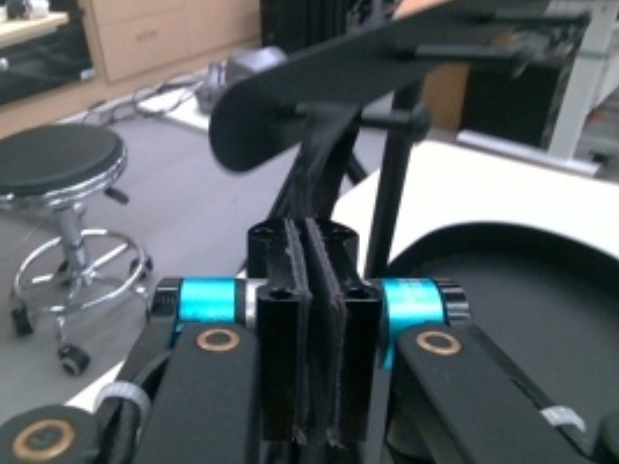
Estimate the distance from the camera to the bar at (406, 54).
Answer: 179 mm
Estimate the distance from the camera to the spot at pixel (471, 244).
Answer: 383 mm
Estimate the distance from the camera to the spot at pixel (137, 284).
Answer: 1259 mm
